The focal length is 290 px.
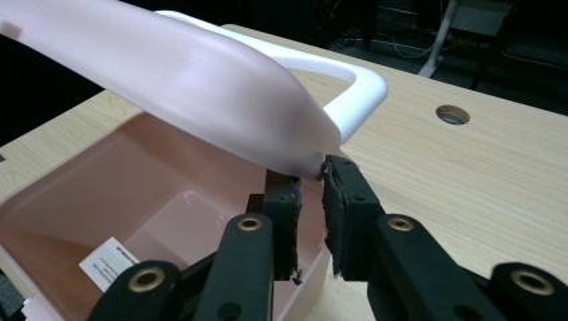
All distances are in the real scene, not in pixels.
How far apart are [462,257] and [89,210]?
37.4cm

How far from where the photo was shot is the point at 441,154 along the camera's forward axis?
40.0 cm

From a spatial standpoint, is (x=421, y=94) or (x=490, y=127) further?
(x=421, y=94)

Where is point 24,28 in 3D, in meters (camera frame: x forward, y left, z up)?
(0.094, 0.084, 0.043)

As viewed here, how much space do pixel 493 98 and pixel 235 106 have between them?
55.4cm

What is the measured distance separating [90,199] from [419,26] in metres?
2.24

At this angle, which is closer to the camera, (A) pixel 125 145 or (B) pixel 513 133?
(A) pixel 125 145

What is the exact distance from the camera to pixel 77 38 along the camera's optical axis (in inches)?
3.42

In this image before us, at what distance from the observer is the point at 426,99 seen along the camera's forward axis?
1.588 feet

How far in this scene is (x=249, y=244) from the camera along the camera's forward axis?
0.209ft

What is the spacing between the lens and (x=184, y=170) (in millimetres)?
341

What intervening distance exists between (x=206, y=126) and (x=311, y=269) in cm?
12.7

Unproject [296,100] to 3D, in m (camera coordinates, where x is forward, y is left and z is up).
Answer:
(0.081, -0.004, 0.017)

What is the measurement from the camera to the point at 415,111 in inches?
18.25

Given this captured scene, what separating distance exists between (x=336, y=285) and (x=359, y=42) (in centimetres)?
193.5

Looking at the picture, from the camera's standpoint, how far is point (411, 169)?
0.38 metres

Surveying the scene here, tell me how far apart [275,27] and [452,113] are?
1350mm

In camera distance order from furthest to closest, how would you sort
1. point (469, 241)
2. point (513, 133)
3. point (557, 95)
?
point (557, 95) > point (513, 133) > point (469, 241)

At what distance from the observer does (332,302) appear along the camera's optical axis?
27.6 cm

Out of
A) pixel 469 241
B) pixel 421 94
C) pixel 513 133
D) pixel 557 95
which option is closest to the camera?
pixel 469 241

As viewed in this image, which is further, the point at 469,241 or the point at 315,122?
the point at 469,241

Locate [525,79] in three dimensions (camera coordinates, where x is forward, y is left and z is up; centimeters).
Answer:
(157.9, -132.4, 44.1)

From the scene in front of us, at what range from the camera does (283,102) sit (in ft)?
0.26
